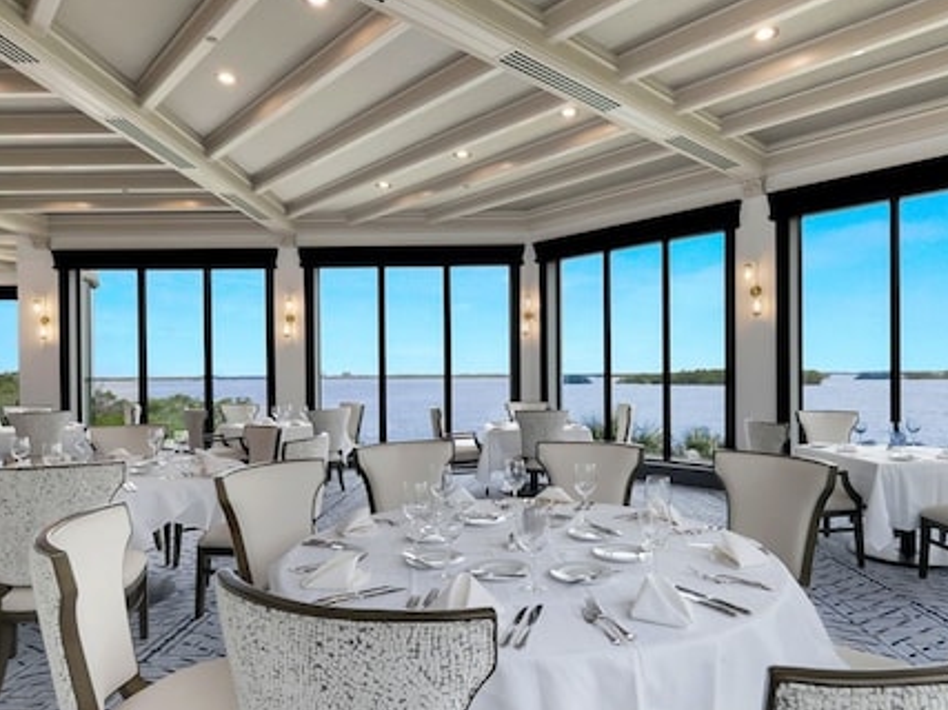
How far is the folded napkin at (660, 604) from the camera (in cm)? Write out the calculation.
Edge pixels: (628, 614), (692, 614)
True size ≈ 14.7 cm
Apparent size = 692 - 628 = 64 px
Focal length ≈ 680 px
Distance from the camera = focal length × true size / apparent size = 680 × 14.7 / 64 = 156.2 cm
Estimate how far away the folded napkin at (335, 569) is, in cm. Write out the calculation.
Edge pixels: (301, 585), (368, 572)
True size ≈ 18.2 cm
Apparent size = √((368 - 301)² + (585 - 572)²) = 68 px
Distance from the camera = focal length × true size / apparent size = 680 × 18.2 / 68 = 182.0 cm
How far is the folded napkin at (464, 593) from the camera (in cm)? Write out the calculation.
Edge pixels: (430, 607), (498, 605)
True size ≈ 16.1 cm
Apparent size = √((498 - 430)² + (607 - 605)²) = 68 px
Distance from the camera = focal length × true size / apparent size = 680 × 16.1 / 68 = 161.0 cm
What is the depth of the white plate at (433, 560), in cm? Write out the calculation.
Edge pixels: (402, 559), (465, 558)
True size ≈ 19.0 cm
Apparent size = √((465 - 402)² + (559 - 558)²) = 63 px
Distance from the camera = focal length × true size / apparent size = 680 × 19.0 / 63 = 205.1 cm
